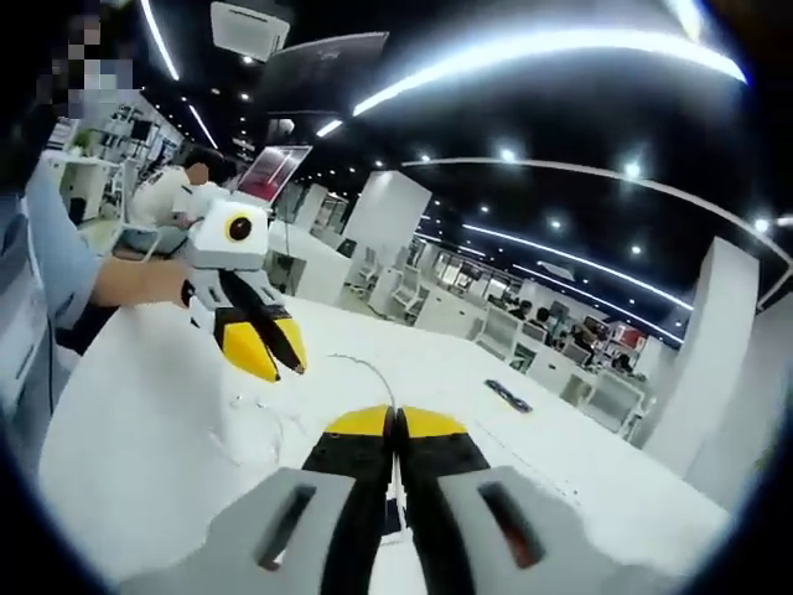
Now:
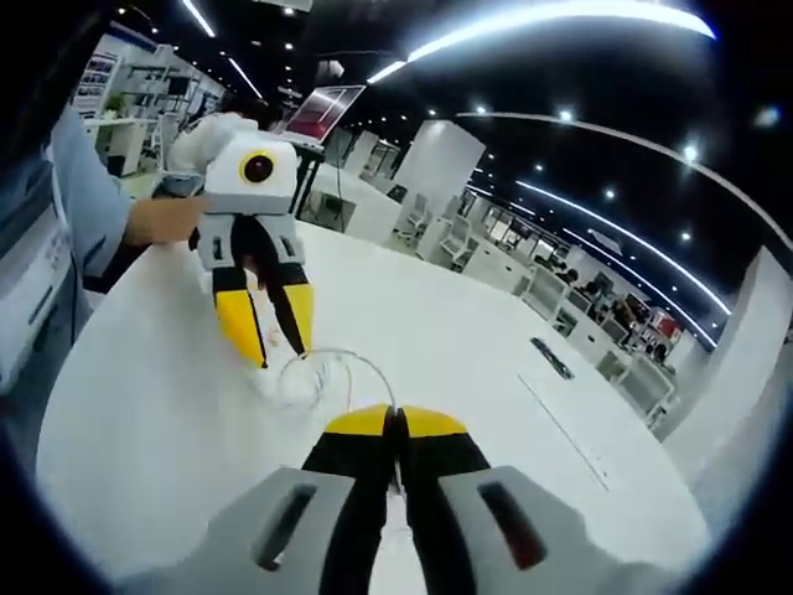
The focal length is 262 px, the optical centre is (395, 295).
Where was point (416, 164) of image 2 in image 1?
[365, 216]
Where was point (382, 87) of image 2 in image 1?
[329, 141]
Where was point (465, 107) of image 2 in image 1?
[410, 156]
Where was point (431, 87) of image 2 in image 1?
[377, 138]
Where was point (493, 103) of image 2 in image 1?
[437, 150]
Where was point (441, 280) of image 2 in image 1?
[397, 333]
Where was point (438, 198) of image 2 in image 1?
[387, 250]
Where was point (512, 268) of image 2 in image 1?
[465, 311]
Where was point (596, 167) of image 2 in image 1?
[541, 201]
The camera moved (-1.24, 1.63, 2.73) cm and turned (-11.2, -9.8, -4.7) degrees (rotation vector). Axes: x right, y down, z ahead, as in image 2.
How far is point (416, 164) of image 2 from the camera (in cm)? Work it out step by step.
Same point in image 1: (365, 216)
Lens distortion: too large to triangulate
Depth ≈ 456.4 cm
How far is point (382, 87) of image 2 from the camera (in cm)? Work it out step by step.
Same point in image 1: (329, 141)
Lens distortion: too large to triangulate
Depth ≈ 418.8 cm
